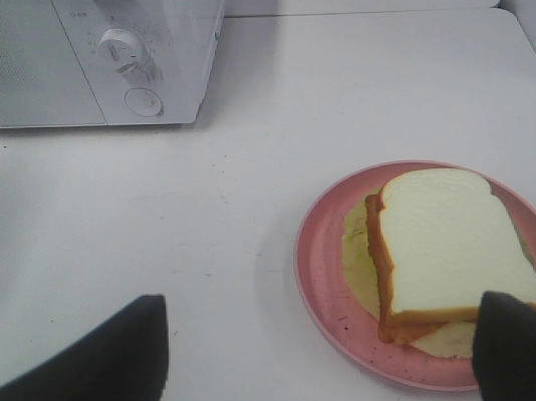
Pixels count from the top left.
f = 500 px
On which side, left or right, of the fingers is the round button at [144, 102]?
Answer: left
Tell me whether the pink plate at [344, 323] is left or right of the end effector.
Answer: right
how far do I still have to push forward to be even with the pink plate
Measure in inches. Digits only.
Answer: 8.7
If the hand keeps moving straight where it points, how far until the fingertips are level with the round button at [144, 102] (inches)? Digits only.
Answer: 16.1
